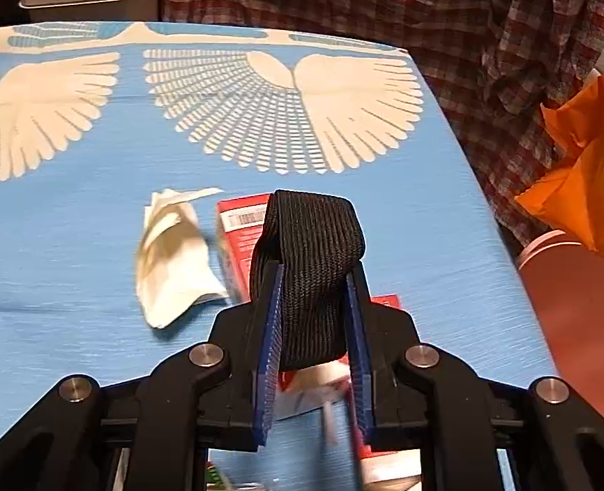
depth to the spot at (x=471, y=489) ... 54 mm.
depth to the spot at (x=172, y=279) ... 239 mm.
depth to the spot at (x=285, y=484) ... 198 mm.
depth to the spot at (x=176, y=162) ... 314 mm.
